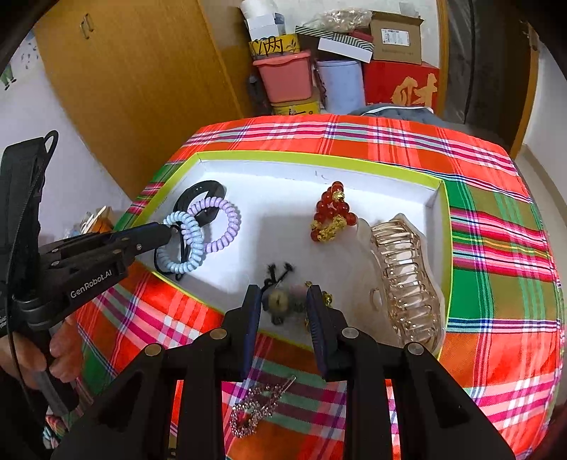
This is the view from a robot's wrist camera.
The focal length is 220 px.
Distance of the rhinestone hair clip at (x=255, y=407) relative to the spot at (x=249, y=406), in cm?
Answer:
0.5 centimetres.
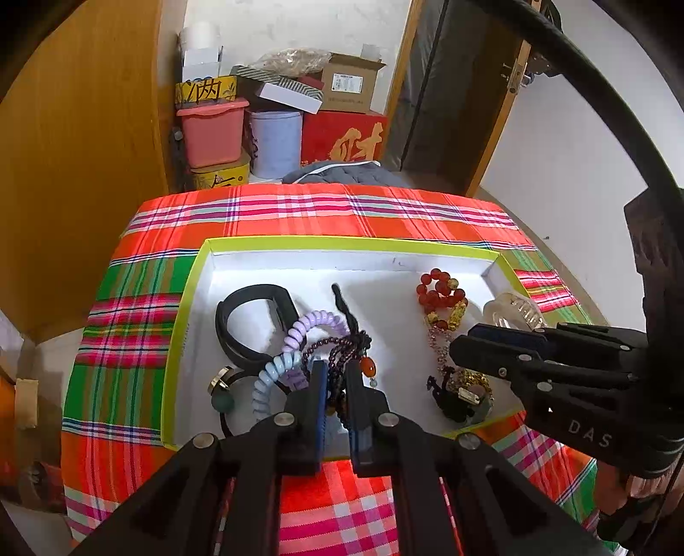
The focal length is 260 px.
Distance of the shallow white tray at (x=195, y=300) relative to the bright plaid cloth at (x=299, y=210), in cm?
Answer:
16.2 centimetres.
